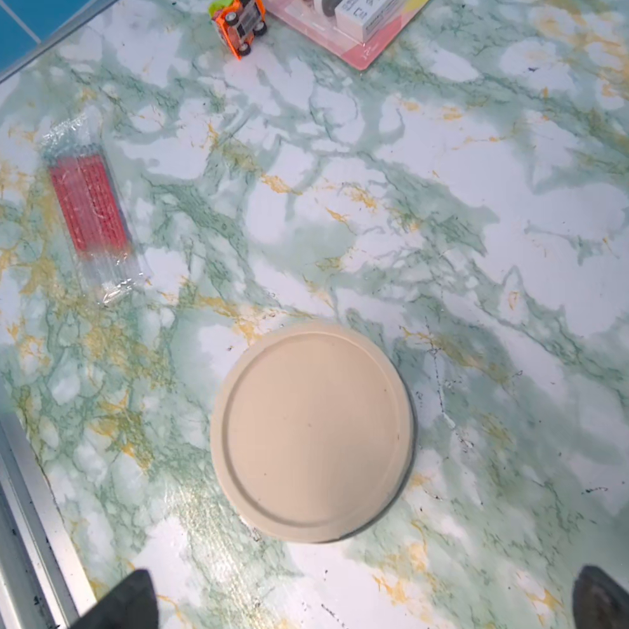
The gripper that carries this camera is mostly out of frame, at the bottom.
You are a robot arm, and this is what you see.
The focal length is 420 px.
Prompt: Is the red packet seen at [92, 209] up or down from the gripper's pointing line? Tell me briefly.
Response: Move up.

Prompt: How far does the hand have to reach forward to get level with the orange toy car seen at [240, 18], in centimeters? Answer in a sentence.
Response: The remaining forward travel before the fingers are even with the orange toy car seen at [240, 18] is 36.7 centimeters.

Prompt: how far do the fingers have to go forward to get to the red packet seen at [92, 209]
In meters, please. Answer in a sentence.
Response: The remaining forward travel before the fingers are even with the red packet seen at [92, 209] is 0.288 meters.

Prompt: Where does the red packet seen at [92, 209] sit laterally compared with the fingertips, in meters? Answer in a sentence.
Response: I need to move sideways to line up with the red packet seen at [92, 209], and the move is 0.211 meters left.

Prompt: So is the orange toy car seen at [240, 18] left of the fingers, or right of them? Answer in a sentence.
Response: Aligning the TCP with the orange toy car seen at [240, 18] requires a shift to the left.

